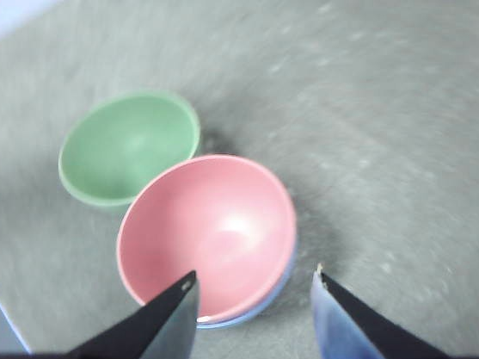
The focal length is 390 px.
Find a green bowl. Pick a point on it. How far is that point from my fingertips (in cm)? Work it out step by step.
Where the fingertips would meet: pixel (255, 280), depth: about 13.4 cm
Green bowl: pixel (139, 133), depth: about 46.9 cm
Ahead = object depth - fingertip depth = 46.9 - 13.4 = 33.5 cm
Right of the fingertips: about -14.0 cm
Down from the fingertips: about -11.2 cm
Total distance = sqrt(ahead^2 + right^2 + down^2) = sqrt(33.5^2 + (-14.0)^2 + (-11.2)^2) = 38.0 cm
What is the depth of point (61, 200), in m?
0.46
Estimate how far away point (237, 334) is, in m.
0.36
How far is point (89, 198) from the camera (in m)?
0.38
